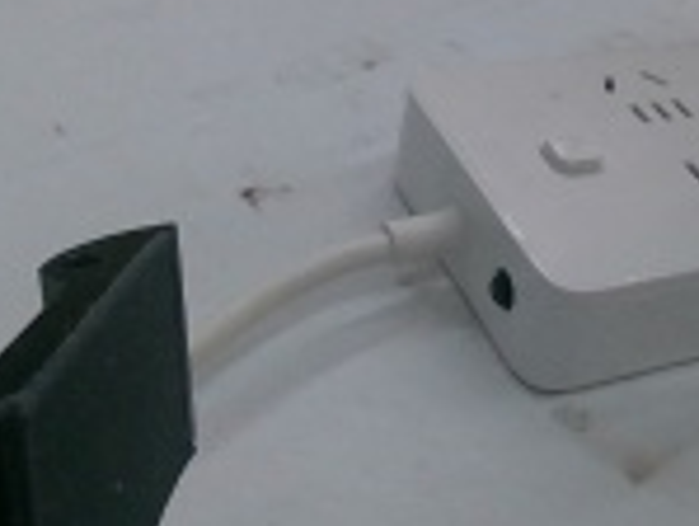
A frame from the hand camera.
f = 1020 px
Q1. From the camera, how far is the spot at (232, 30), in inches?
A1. About 12.9 inches.

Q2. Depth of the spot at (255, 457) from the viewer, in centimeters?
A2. The depth is 19.9 centimeters.

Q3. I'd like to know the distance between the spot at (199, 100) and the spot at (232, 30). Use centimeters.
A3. ~4.3 centimeters

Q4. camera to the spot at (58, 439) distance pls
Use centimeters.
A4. 7.9 centimeters, roughly.

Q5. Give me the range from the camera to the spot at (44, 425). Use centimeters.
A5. 7.7 centimeters from the camera.

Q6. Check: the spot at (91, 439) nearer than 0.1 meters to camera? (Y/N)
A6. Y

